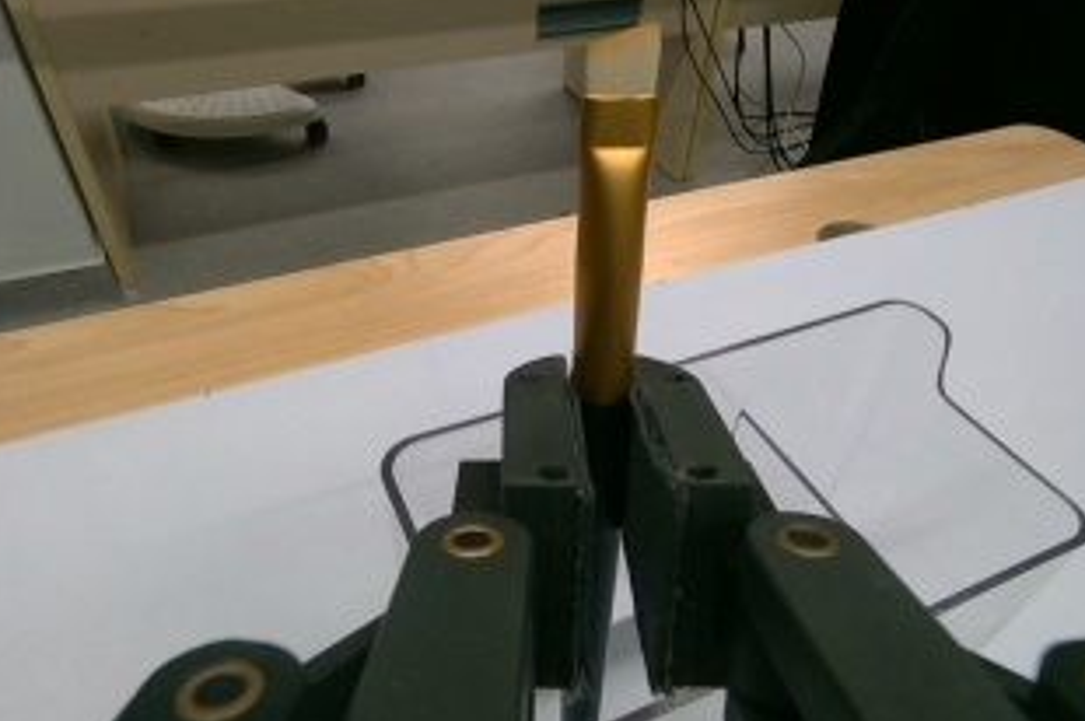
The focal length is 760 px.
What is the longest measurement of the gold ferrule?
3.9 centimeters

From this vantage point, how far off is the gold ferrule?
8.8 centimeters

